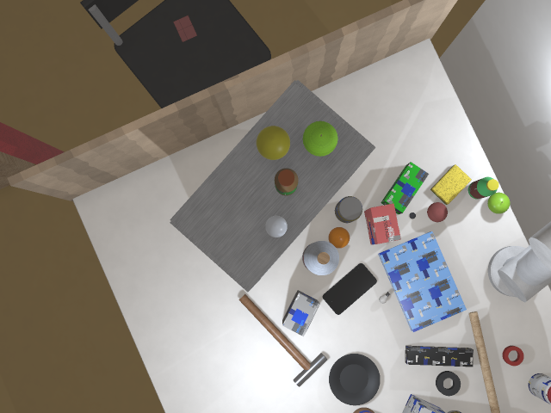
<question>Between the bottle located at [320, 257] and the point at [225, 376], what's the distance in m? Just the number.</question>
<answer>0.52</answer>
<question>Range to the box located at [405, 188] in m? Just the number.</question>
<answer>1.93</answer>
<question>depth from camera for the bottle located at [320, 257]
(Unit: m) Just the number.</question>
<answer>1.68</answer>
<question>is the point at [3, 183] behind the point at [525, 95] depth-wise</question>
<answer>Yep</answer>
<question>Tell me the distance from the camera to the point at [501, 157]. (Unit: m) Just the number.</question>
<answer>2.39</answer>
